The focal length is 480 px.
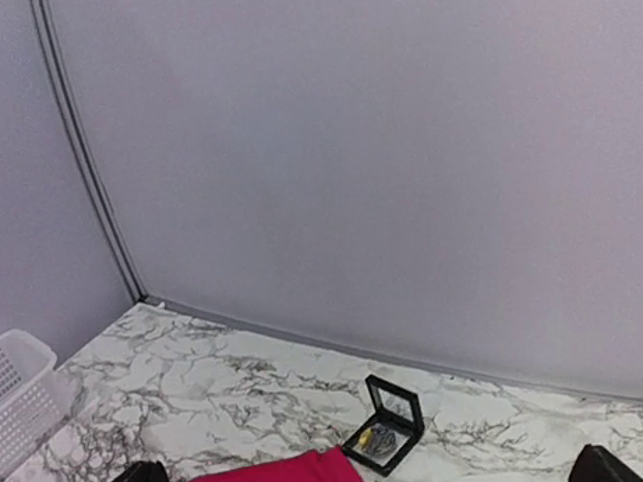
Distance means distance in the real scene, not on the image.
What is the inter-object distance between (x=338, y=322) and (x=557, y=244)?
1.172 ft

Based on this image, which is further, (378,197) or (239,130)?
(239,130)

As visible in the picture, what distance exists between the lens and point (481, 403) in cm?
55.7

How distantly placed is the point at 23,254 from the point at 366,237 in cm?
68.2

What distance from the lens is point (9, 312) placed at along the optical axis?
805 mm

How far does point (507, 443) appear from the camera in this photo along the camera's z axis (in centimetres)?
49.1

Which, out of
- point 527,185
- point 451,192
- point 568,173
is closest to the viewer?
point 568,173

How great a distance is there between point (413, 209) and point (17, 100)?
0.77 metres

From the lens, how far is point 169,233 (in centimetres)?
86.5

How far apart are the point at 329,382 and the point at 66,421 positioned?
0.45 meters

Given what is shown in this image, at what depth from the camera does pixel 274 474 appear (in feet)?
1.73

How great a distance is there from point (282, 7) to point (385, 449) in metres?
0.53

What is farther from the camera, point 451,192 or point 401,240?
point 401,240

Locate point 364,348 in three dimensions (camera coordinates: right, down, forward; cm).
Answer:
(6.5, 16.4, 71.6)

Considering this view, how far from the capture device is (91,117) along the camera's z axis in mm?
846

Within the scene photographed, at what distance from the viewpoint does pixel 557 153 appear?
42.5 centimetres

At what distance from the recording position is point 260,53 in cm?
56.5

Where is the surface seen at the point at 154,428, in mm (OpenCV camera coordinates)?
(-248, 271, 640)

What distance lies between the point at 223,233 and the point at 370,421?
38.1 centimetres

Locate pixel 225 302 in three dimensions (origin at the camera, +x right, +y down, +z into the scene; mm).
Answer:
(-177, 113, 868)

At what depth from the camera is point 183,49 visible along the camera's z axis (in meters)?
0.63

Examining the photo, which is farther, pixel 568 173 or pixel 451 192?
pixel 451 192

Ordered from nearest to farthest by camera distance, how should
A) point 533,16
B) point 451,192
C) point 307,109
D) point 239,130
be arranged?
1. point 533,16
2. point 451,192
3. point 307,109
4. point 239,130
